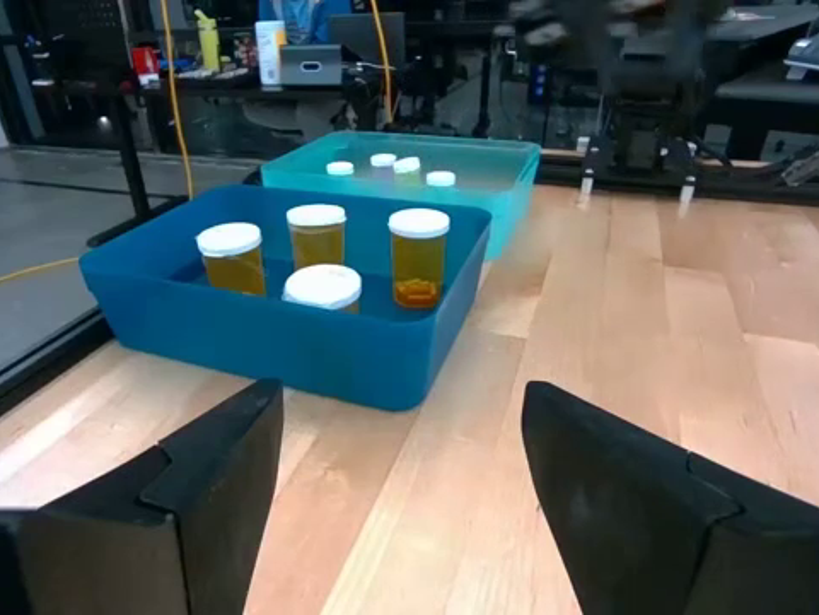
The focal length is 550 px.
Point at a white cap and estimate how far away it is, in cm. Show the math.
Location: (323, 287)
Edges: (285, 287), (360, 287)
Size in the image = 360 − 285 = 75 px
Actual size ≈ 4.4 cm
Distance from the camera = focal length × actual size / size in the image = 550 × 4.4 / 75 = 32.3 cm
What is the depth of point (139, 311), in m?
0.367
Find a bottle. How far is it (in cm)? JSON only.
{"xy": [209, 33], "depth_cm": 197.4}
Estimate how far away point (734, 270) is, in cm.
47.2
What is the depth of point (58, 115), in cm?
387.2
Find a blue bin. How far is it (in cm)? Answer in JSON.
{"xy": [364, 357], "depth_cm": 31.0}
